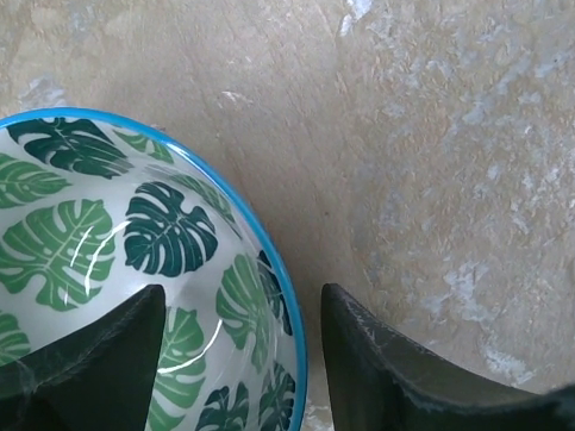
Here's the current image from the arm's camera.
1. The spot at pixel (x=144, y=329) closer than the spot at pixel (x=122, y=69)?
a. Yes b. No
a.
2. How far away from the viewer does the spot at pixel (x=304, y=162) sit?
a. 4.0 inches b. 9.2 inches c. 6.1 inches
c.
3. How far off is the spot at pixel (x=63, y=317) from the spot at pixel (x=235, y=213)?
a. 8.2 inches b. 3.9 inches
b.
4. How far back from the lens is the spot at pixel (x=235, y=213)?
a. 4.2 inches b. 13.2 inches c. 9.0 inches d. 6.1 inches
a.
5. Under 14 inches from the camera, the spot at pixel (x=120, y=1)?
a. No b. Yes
b.
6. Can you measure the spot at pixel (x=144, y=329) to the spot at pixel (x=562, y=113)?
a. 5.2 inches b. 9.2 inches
a.
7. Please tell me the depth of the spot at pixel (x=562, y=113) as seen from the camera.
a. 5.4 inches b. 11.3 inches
a.
